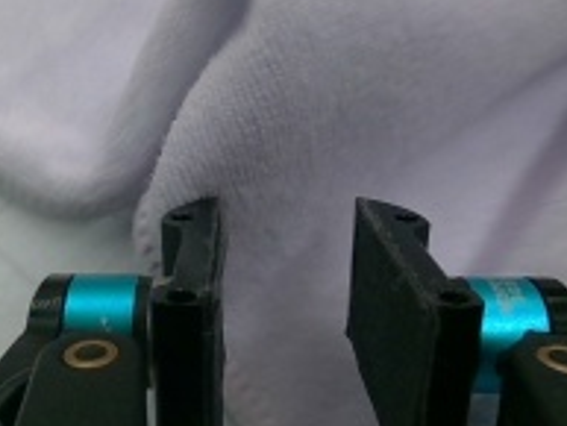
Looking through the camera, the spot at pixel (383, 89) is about 11 cm away.
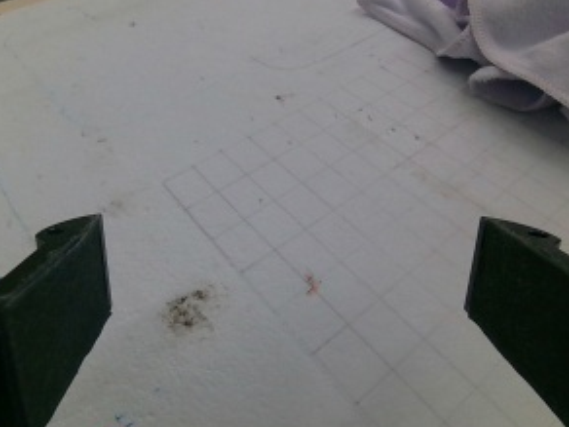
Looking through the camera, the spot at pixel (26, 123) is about 25 cm away.
